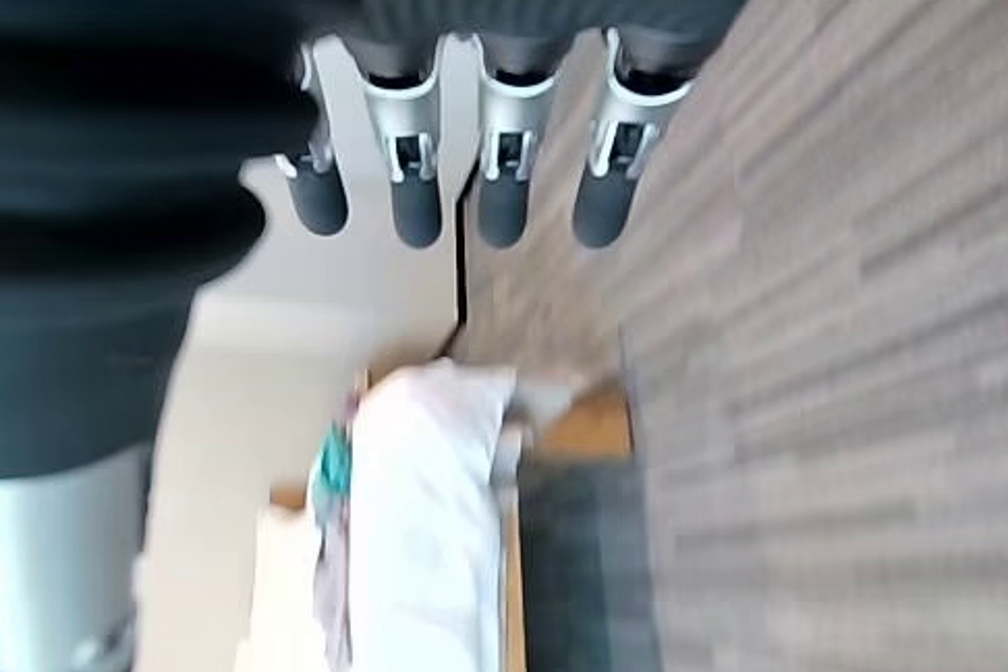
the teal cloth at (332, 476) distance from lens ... 135.4 cm.
